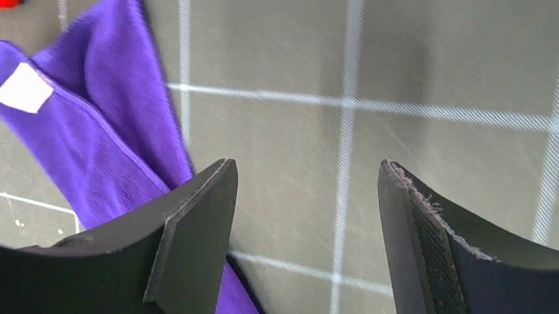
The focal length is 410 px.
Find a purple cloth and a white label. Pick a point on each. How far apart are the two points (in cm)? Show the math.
Purple cloth: at (104, 138), depth ~ 27.7 cm
White label: at (24, 91), depth ~ 28.6 cm
Difference in the image plane ~ 6.9 cm
Depth difference = 28.6 - 27.7 = 0.9 cm
Total distance = sqrt(difference in the image plane**2 + depth difference**2) = sqrt(6.9**2 + 0.9**2) = 7.0 cm
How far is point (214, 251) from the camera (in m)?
0.12
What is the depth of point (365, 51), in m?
0.22
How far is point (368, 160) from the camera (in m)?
0.23
